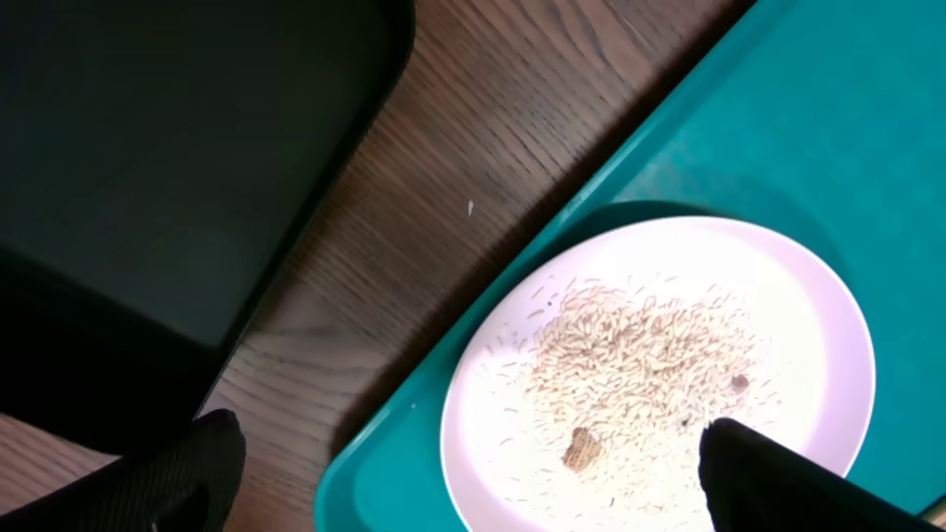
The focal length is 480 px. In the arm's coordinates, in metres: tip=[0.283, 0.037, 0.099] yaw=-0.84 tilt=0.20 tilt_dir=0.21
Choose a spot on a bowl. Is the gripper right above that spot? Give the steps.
Bowl: at (711, 251)
Going straight down, the gripper lands at: (446, 275)
Error right in the picture ≈ 0.107 m
Error up in the picture ≈ 0.012 m
Picture right, in the arm's axes = (cos(yaw), sin(yaw)) = (cos(-0.84), sin(-0.84)) = (0.667, -0.745)
Picture up, in the arm's axes = (-sin(yaw), cos(yaw)) = (0.745, 0.667)
Move = error right * picture right + error up * picture up = 0.107 * (0.667, -0.745) + 0.012 * (0.745, 0.667) = (0.080, -0.072) m
Goal = tip + move = (0.283, 0.037) + (0.080, -0.072) = (0.363, -0.035) m
Distance to move = sqrt(0.080^2 + (-0.072)^2) = 0.108 m
Lined up (within 0.02 m)? 0.108 >= 0.02, so no
